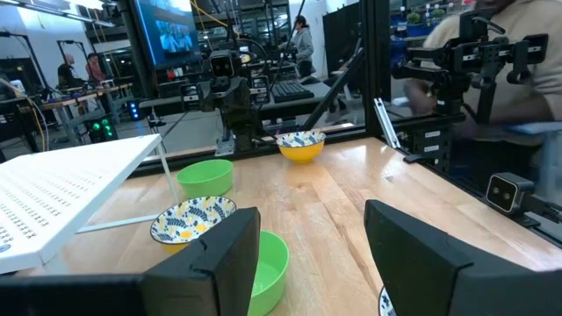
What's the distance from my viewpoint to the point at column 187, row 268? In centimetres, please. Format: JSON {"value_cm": 6.0}
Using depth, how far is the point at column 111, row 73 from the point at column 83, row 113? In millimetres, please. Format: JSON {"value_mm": 779}
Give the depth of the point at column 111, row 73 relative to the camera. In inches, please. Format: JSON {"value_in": 171.0}
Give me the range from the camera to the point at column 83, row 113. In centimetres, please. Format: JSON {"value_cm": 401.4}
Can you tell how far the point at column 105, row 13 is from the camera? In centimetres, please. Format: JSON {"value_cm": 432.2}
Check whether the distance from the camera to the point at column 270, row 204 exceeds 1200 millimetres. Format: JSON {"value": false}
